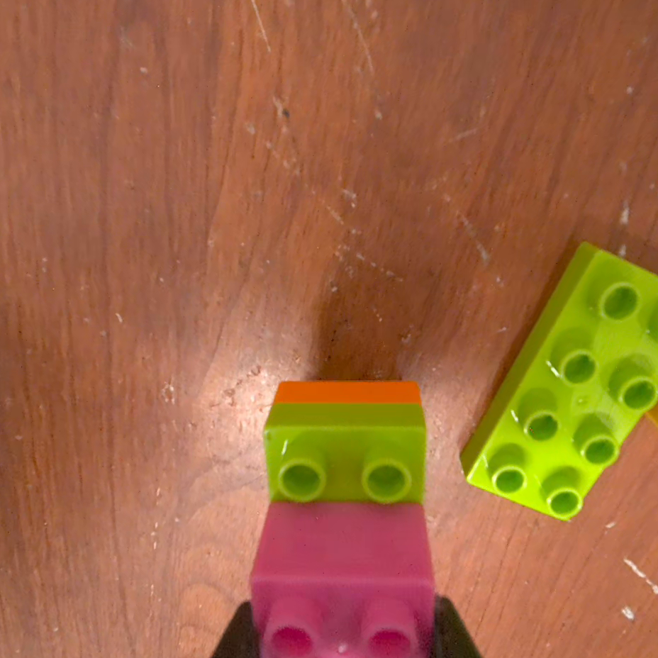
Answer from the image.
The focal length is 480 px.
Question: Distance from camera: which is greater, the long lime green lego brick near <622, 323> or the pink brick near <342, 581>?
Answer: The long lime green lego brick

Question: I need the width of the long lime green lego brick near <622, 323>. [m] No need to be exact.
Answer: 0.03 m

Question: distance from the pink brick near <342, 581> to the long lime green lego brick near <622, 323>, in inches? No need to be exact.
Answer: 3 in

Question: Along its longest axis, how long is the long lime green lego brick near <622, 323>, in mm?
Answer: 62 mm

